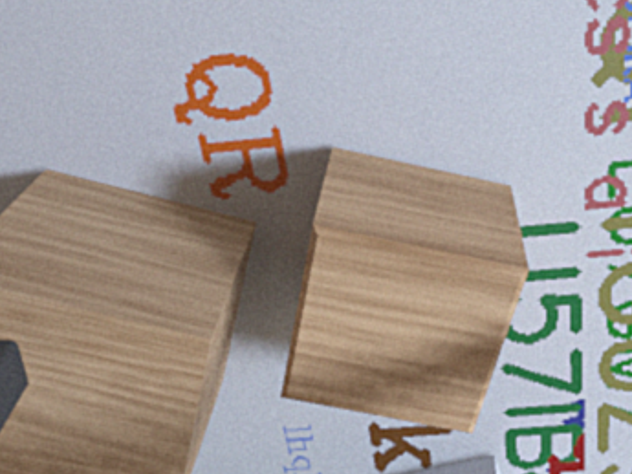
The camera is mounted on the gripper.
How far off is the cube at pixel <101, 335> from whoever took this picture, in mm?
Maybe 152 mm.
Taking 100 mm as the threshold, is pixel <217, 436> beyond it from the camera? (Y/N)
Y
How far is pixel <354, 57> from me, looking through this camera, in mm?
It's about 171 mm away.
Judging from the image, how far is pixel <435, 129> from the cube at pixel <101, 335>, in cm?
7.8 cm or so.
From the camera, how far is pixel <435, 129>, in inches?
That's 6.9 in.
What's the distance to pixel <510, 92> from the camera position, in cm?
About 17.0 cm.
